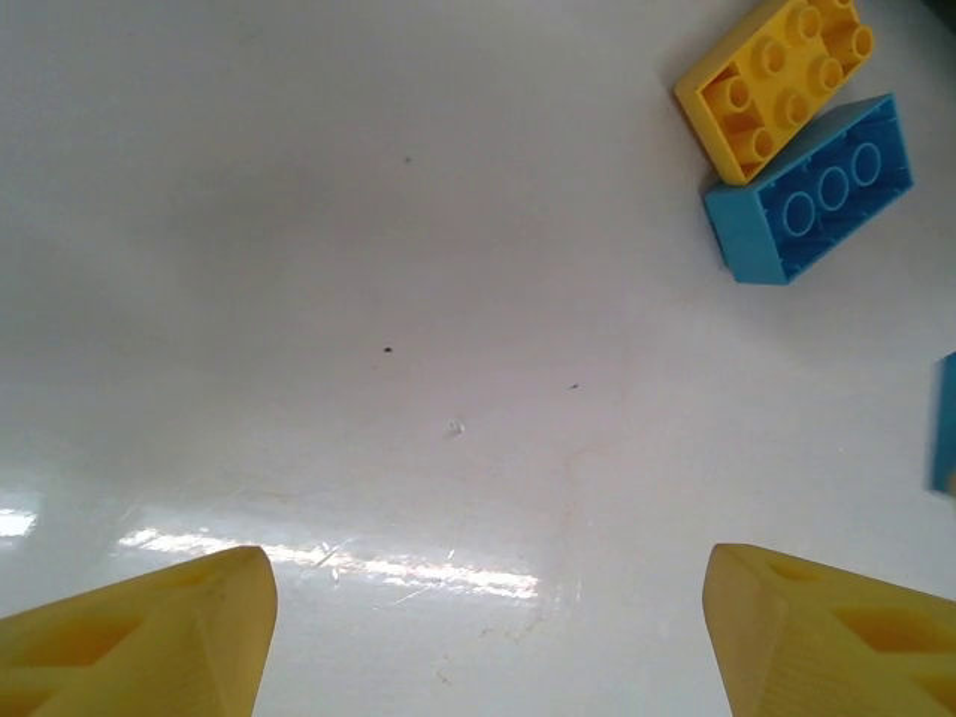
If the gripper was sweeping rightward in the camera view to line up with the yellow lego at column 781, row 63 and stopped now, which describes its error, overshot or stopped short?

stopped short

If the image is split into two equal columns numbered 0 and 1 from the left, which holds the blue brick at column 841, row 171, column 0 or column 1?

column 1

